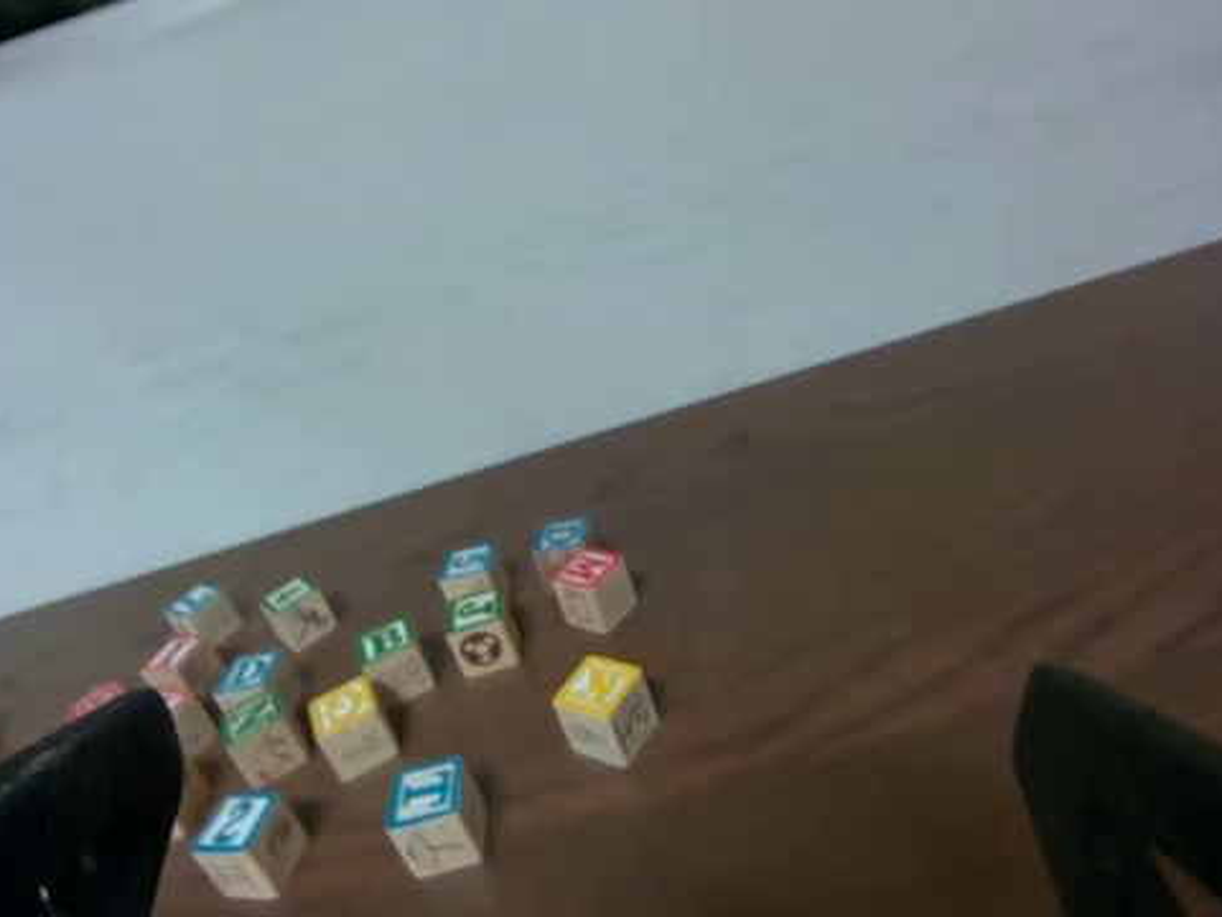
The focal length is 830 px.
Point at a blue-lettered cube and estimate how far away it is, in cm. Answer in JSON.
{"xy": [248, 844], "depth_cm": 32.9}
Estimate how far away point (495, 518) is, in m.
0.57
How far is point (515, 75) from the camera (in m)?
0.54
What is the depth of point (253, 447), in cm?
62.9
